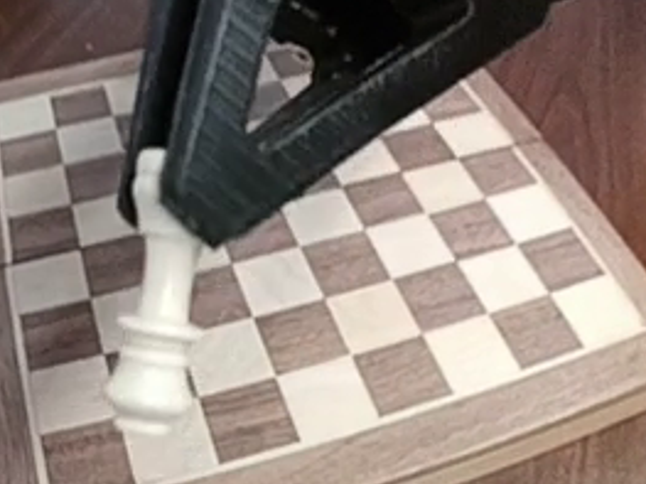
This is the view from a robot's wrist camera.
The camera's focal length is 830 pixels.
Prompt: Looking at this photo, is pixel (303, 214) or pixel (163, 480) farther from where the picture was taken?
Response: pixel (303, 214)

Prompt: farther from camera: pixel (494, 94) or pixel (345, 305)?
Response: pixel (494, 94)

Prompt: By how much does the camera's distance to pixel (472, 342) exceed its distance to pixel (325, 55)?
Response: 0.145 m

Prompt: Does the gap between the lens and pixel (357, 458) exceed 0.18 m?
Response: yep

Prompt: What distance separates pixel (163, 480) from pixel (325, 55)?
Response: 0.170 m

